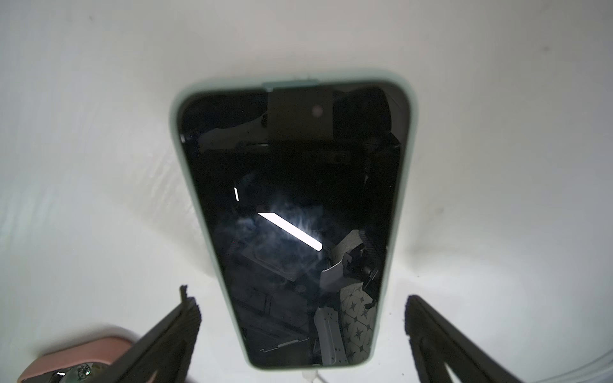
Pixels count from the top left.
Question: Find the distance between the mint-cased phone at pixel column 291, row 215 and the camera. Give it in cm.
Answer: Approximately 8.7 centimeters.

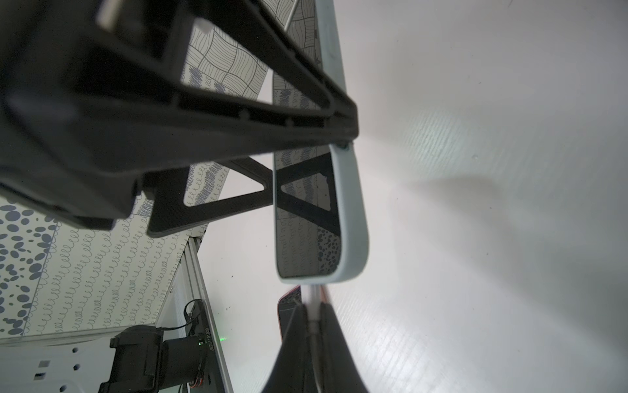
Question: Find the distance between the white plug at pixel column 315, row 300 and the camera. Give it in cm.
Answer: Approximately 9.1 centimeters.

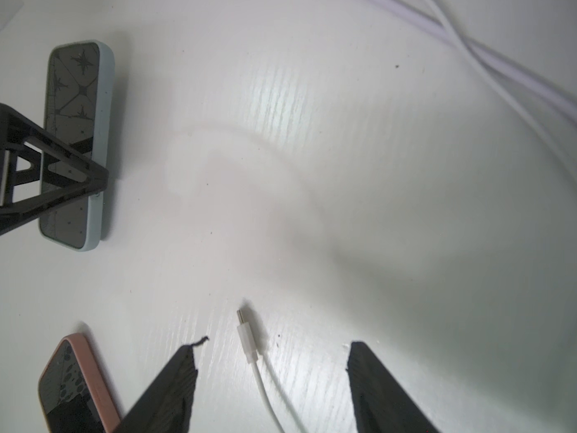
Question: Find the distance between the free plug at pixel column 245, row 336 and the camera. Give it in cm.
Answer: Approximately 15.4 centimeters.

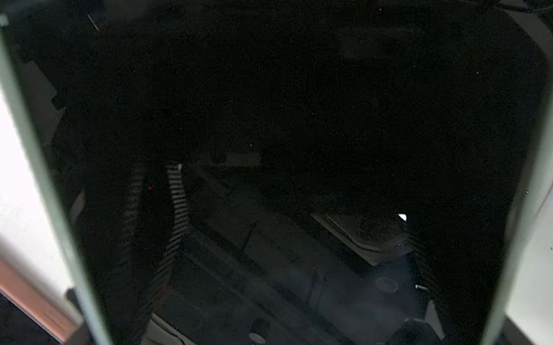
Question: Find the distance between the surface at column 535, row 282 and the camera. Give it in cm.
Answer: Approximately 33.9 centimeters.

